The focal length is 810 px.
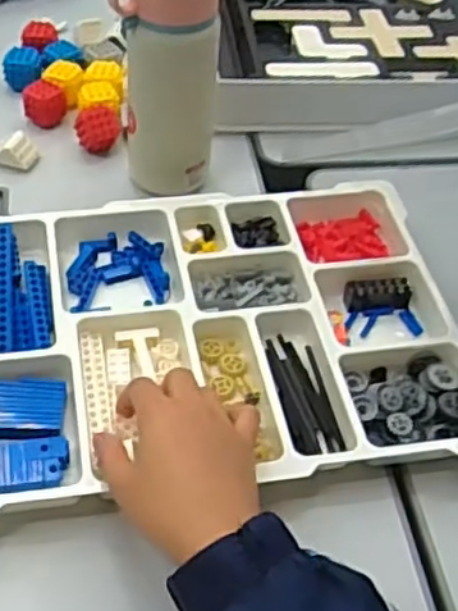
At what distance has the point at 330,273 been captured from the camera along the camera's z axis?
620 millimetres

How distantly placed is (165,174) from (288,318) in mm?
180

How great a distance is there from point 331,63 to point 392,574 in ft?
1.589

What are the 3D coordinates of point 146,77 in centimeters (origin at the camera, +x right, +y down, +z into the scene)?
(-6.4, -17.7, 63.4)

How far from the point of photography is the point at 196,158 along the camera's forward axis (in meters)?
0.692

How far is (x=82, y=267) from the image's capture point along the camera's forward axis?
24.81 inches

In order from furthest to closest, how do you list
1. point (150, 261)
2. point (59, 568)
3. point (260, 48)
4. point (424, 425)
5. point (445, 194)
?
point (260, 48) > point (445, 194) > point (150, 261) > point (424, 425) > point (59, 568)

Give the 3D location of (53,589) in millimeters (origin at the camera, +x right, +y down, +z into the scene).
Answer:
(-106, 171, 478)

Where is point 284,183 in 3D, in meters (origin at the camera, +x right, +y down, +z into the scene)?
(0.050, -0.110, 0.745)

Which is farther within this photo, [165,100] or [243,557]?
[165,100]

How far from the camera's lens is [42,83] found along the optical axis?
2.500ft

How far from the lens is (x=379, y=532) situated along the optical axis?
0.515 metres

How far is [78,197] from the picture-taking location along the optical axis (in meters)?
0.706

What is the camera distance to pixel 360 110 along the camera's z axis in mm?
756

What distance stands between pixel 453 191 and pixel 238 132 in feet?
0.659

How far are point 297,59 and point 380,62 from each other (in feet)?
0.260

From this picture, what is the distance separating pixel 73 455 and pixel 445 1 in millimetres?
658

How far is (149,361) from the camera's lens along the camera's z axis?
560 mm

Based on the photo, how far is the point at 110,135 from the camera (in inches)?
28.79

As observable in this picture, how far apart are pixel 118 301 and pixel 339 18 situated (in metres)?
0.424

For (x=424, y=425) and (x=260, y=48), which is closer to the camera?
(x=424, y=425)

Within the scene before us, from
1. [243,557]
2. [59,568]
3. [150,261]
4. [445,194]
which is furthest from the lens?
[445,194]

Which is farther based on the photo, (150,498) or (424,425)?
(424,425)
